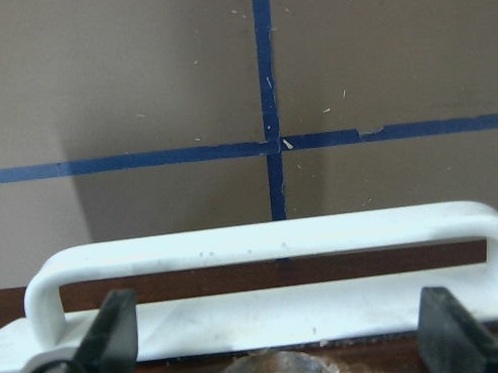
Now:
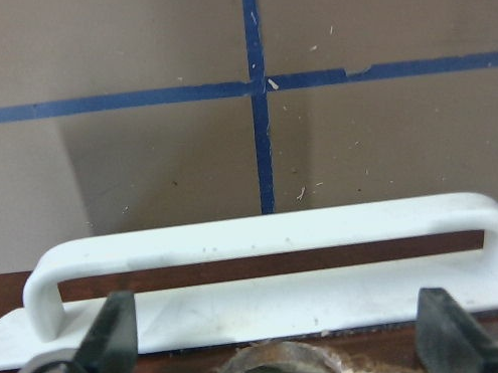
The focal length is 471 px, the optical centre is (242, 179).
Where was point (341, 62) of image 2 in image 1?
[354, 124]
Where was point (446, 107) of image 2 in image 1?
[459, 165]
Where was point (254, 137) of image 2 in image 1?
[269, 194]
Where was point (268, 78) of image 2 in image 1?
[282, 139]
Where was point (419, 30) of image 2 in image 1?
[430, 93]
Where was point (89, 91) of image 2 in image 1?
[110, 151]
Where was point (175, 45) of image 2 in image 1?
[193, 108]
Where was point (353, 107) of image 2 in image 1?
[367, 165]
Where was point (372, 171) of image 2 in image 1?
hidden
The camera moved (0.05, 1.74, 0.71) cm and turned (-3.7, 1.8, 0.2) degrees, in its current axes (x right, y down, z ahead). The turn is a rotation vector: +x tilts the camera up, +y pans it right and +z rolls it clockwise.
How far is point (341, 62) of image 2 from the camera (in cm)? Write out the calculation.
In image 1: (354, 124)
Lens distortion: small
Without the rotation = (354, 124) rotated by (3.7, -1.8, -0.2) degrees = (339, 93)
Shift in y = 93 - 62 = 31 px
Pixels from centre = 93 - 179 = -86 px
Depth = (focal length * move down - pixels from centre * move ahead) / shift = (471 * 1.74 - (-86) * 0.71) / 31 = (819.54 - (-61.06)) / 31 = 880.6 / 31 = 28.4 cm
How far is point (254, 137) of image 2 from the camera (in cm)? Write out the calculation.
In image 1: (269, 194)
Lens distortion: small
Without the rotation = (269, 194) rotated by (3.7, -1.8, -0.2) degrees = (254, 164)
Shift in y = 164 - 137 = 27 px
Pixels from centre = 164 - 179 = -15 px
Depth = (focal length * move down - pixels from centre * move ahead) / shift = (471 * 1.74 - (-15) * 0.71) / 27 = (819.54 - (-10.65)) / 27 = 830.19 / 27 = 30.7 cm
